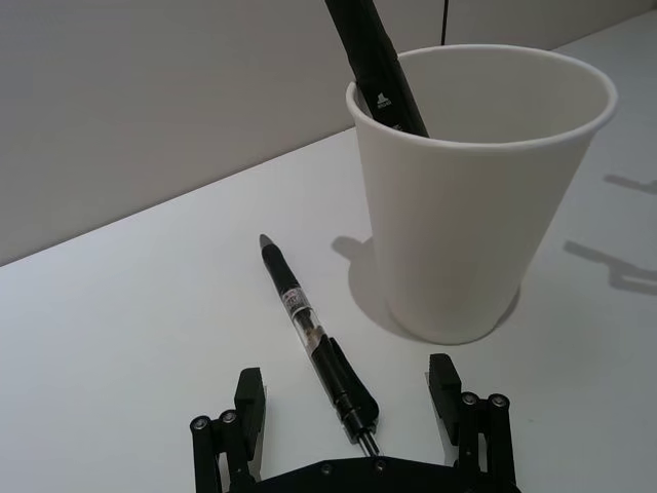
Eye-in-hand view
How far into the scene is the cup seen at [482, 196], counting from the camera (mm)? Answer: ~122 millimeters
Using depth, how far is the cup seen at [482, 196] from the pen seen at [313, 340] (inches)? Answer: ~4 inches
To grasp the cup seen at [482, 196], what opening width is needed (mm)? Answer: ~80 millimeters
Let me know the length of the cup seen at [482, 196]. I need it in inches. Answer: ~5 inches
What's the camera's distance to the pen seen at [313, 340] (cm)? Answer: ~19 centimeters
